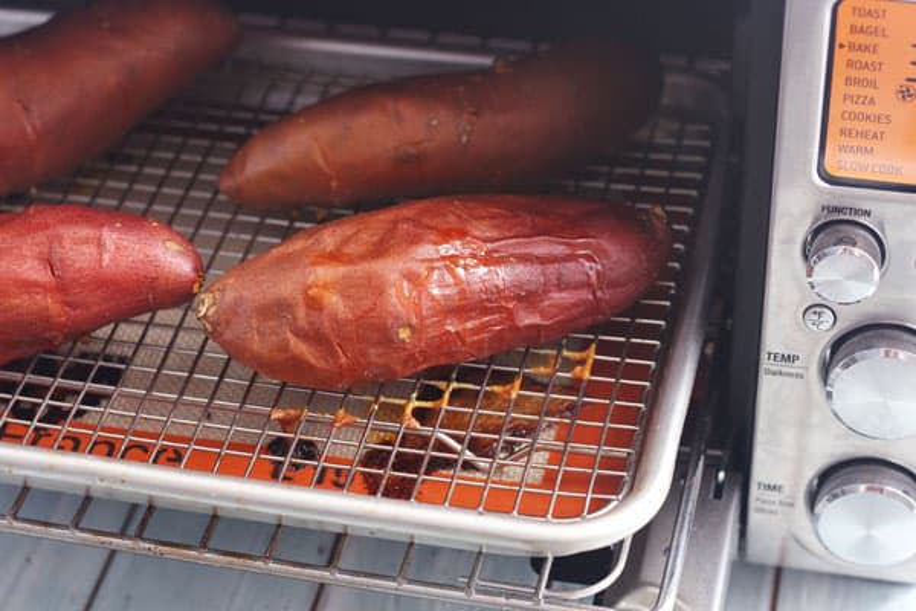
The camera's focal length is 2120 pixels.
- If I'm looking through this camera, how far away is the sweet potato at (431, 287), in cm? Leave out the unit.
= 75.7
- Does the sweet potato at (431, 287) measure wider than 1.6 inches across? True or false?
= true
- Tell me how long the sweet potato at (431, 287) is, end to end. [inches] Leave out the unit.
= 6.7
